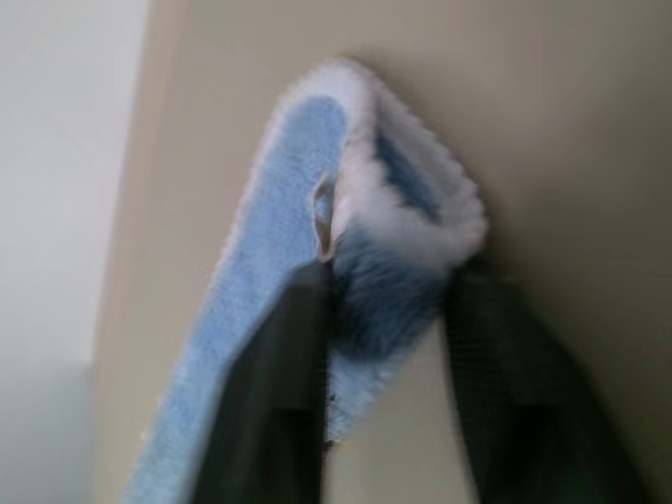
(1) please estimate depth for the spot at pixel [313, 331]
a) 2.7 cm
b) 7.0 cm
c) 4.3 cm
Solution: b) 7.0 cm
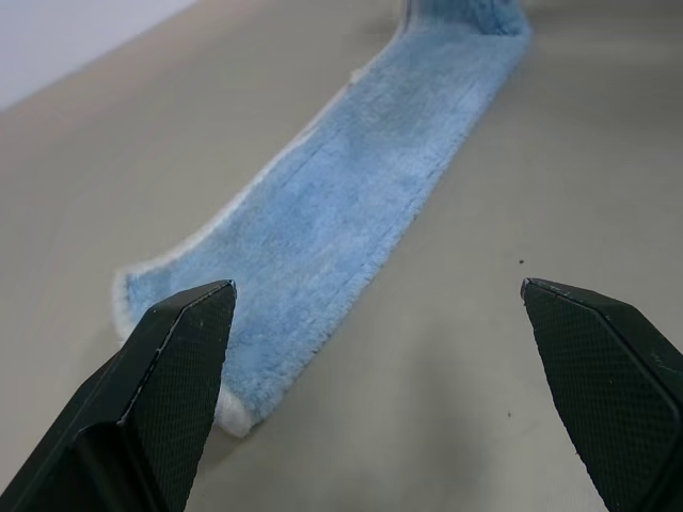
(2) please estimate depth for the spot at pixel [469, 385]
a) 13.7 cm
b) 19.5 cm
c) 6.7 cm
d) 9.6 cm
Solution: a) 13.7 cm
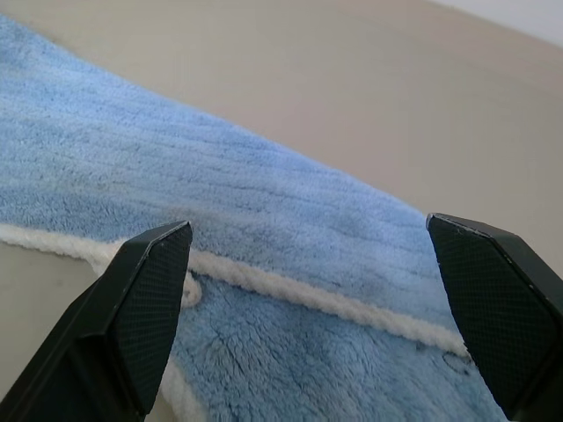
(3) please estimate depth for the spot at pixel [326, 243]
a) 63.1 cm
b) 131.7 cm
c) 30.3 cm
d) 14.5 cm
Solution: d) 14.5 cm
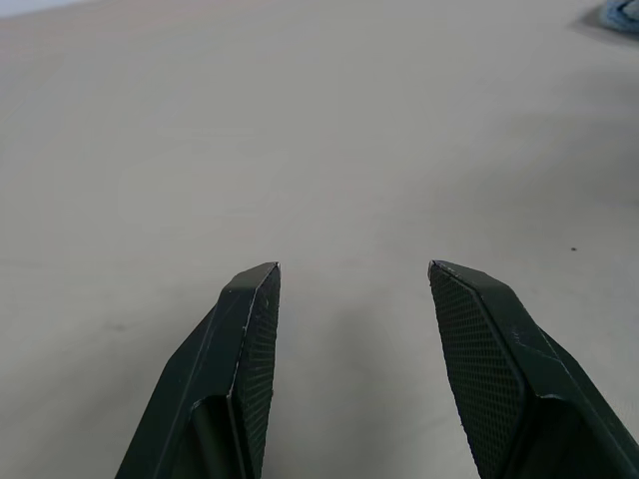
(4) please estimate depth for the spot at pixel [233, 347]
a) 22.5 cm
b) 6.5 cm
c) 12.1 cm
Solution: b) 6.5 cm
